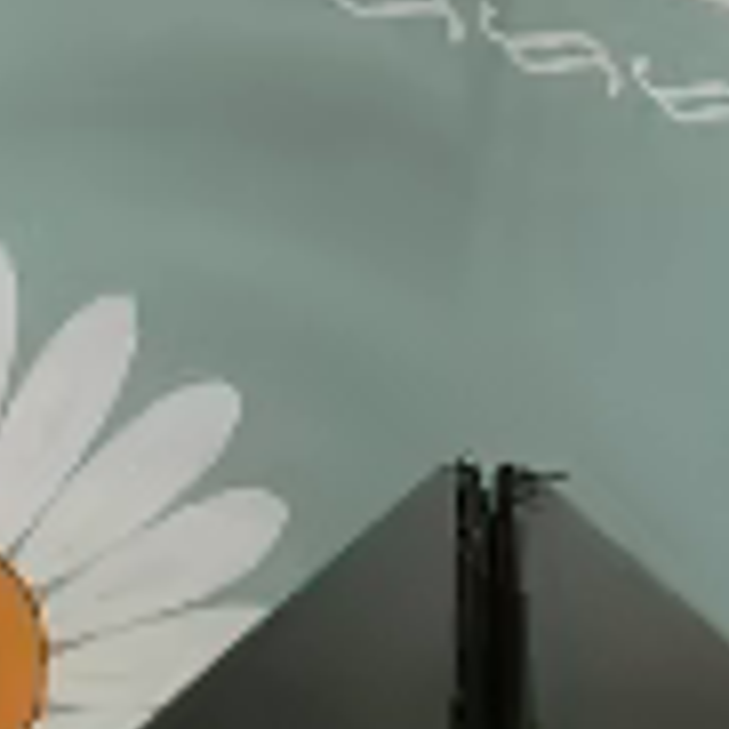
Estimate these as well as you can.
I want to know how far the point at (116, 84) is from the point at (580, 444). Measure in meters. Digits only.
0.104
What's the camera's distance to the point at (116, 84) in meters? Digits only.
0.287
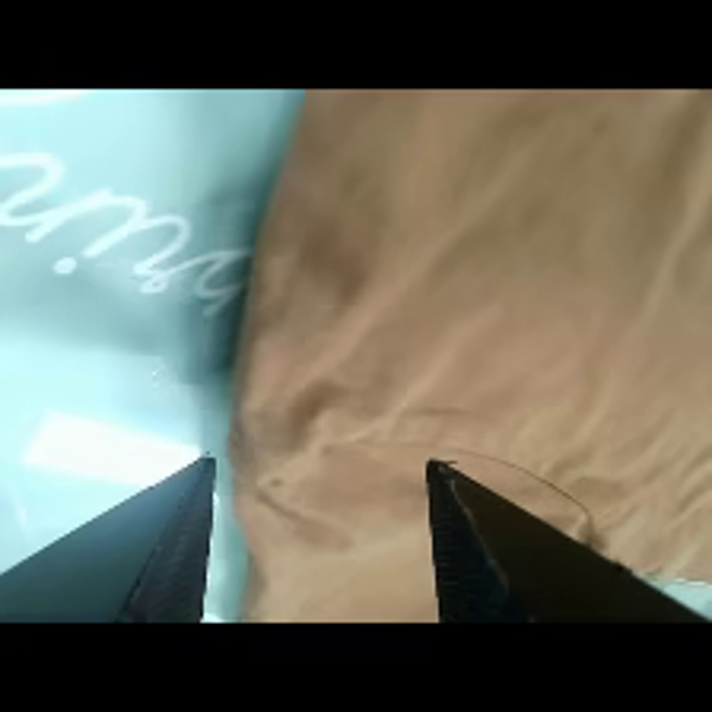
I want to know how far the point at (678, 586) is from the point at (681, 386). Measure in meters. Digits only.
0.198
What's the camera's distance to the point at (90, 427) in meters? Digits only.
0.181
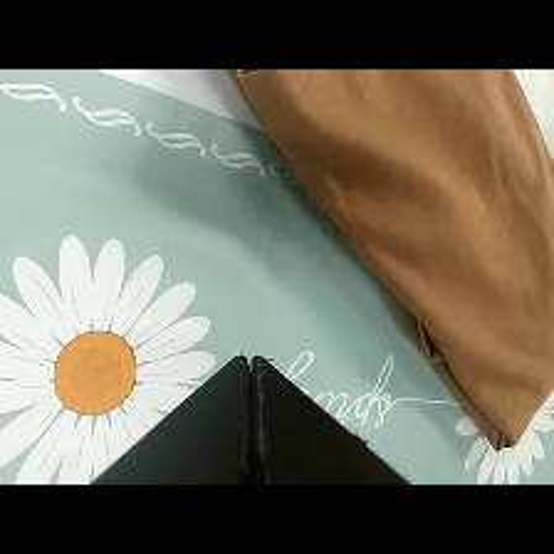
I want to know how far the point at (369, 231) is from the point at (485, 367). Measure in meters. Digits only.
0.130
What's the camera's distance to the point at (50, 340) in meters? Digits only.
0.252
